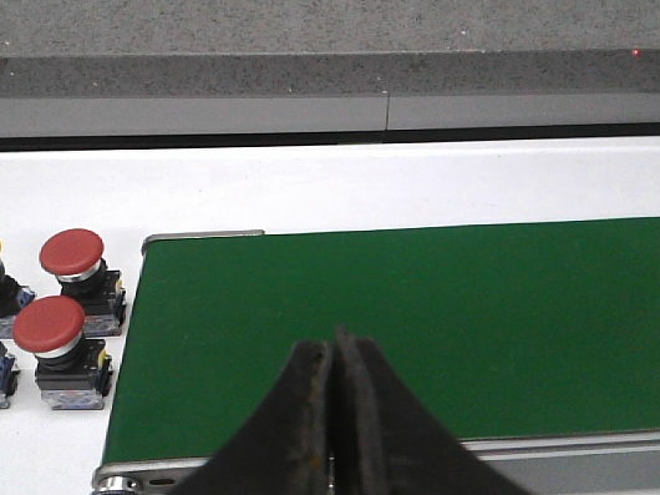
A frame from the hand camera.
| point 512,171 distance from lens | 54.8 centimeters |
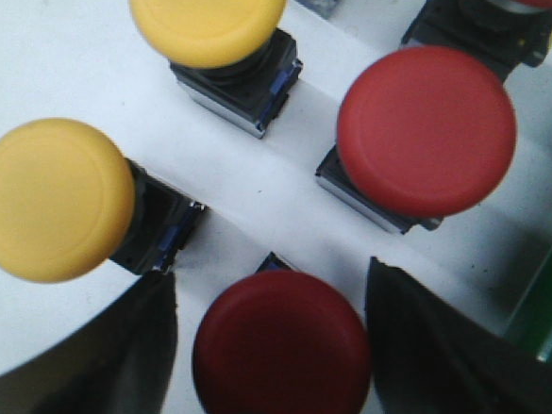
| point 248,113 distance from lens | 14.6 centimeters |
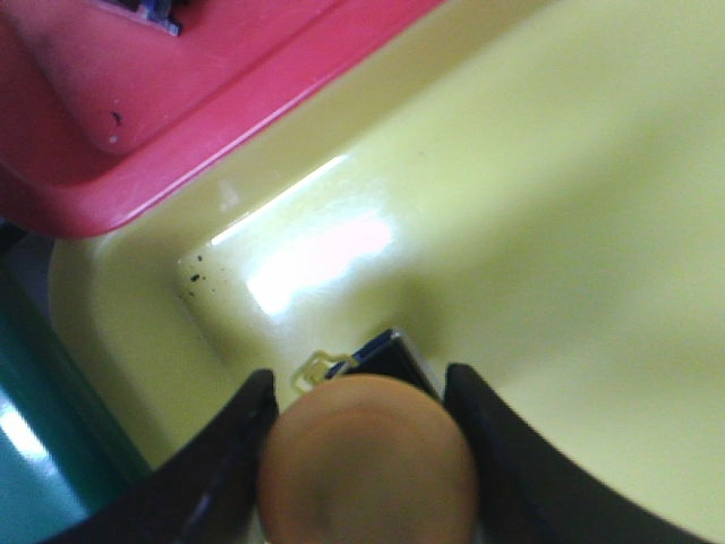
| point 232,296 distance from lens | 18.3 centimeters |
